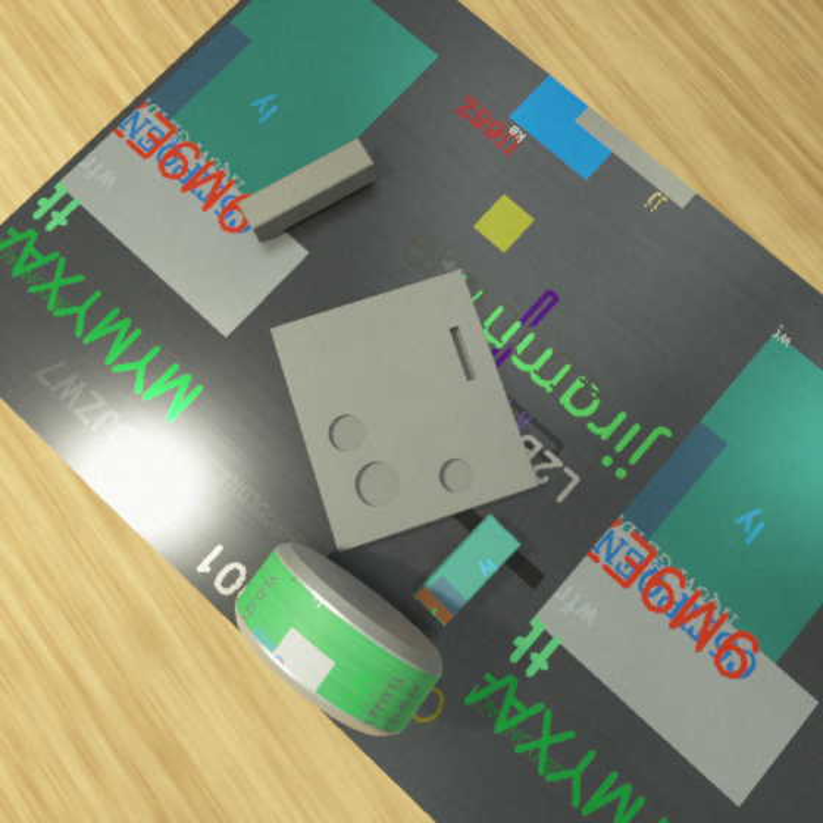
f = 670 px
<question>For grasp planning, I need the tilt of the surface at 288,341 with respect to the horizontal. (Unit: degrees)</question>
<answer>0°</answer>
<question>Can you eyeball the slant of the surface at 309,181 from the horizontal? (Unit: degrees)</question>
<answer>0°</answer>
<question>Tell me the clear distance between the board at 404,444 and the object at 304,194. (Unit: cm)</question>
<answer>4.8 centimeters</answer>
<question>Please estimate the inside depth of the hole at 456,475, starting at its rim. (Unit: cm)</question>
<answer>0.4 centimeters</answer>
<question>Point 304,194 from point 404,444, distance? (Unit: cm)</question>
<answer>13.4 centimeters</answer>
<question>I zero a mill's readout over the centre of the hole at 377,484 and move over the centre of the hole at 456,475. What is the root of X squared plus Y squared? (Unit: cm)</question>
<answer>3.8 centimeters</answer>
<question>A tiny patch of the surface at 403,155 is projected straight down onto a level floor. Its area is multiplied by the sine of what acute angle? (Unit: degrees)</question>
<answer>90°</answer>
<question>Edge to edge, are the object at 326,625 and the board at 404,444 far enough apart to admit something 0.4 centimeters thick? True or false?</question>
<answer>true</answer>
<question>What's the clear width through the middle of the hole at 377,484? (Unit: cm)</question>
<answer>2.2 centimeters</answer>
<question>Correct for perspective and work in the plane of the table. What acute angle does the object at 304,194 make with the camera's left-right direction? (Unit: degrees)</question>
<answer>31°</answer>
